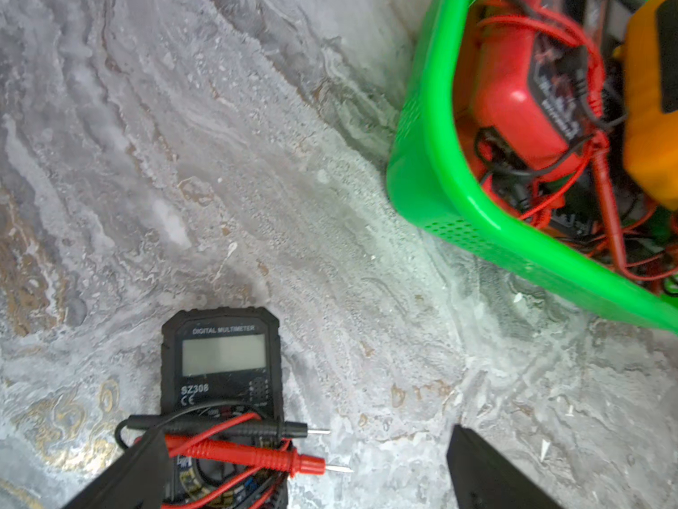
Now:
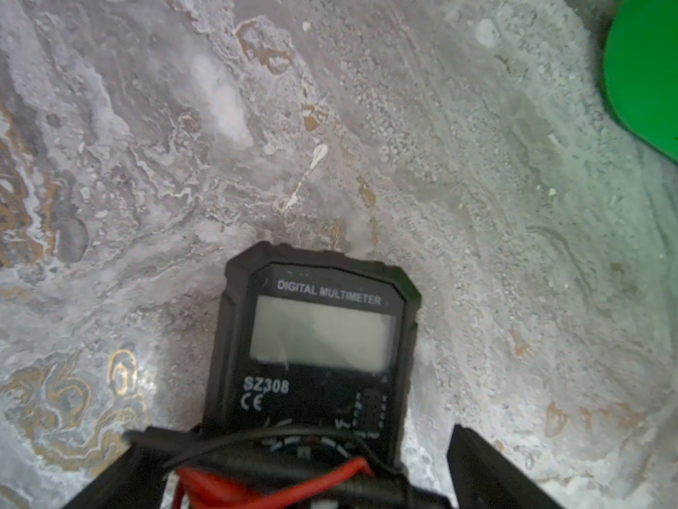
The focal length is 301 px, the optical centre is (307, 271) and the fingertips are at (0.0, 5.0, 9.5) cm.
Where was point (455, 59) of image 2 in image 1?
[306, 191]
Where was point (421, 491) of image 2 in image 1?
[289, 422]
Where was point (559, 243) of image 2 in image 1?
[382, 286]
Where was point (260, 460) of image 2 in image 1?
[193, 420]
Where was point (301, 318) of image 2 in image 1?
[210, 347]
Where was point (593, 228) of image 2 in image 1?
[400, 275]
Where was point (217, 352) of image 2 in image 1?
[163, 377]
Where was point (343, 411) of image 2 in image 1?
[243, 393]
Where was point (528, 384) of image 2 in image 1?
[377, 374]
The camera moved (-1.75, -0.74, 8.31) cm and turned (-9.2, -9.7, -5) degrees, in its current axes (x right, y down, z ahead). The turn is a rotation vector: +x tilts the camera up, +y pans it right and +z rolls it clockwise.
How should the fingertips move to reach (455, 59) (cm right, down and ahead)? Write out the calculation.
Same point in image 1: (306, 191)
Lens distortion: small
Corrected for the turn = (306, 191) rotated by (9.2, 9.7, 5) degrees = (369, 137)
Parallax in x = 369 - 455 = -86 px
Pixels from centre = 369 - 307 = 62 px
Depth = (focal length × move right - pixels from centre × move ahead) / parallax = (301 × (-1.75) - 62 × 8.31) / (-86) = (-526.75 - 515.22) / (-86) = -1041.97 / (-86) = 12.1 cm
Right of the camera ≈ 5.9 cm
Down from the camera ≈ -8.0 cm
Offset = (right, down, depth) - fingertips = (5.9, -8.0, 12.1) - (0.0, 5.0, 9.5) = (5.9, -13.0, 2.6) cm
Is that point where the fingertips would close? no
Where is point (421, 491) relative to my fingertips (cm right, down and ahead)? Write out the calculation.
Same point in image 1: (289, 422)
Lens distortion: small
Corrected for the turn = (289, 422) rotated by (9.2, 9.7, 5) degrees = (329, 366)
Parallax in y = 366 - 491 = -125 px
Pixels from centre = 366 - 271 = 95 px
Depth = (focal length × move down - pixels from centre × move ahead) / parallax = (301 × (-0.74) - 95 × 8.31) / (-125) = (-222.74 - 789.45) / (-125) = -1012.19 / (-125) = 8.1 cm
Right of the camera ≈ 3.1 cm
Down from the camera ≈ 5.5 cm
Offset = (right, down, depth) - fingertips = (3.1, 5.5, 8.1) - (0.0, 5.0, 9.5) = (3.1, 0.5, -1.4) cm
Is that point where the fingertips would close? maybe
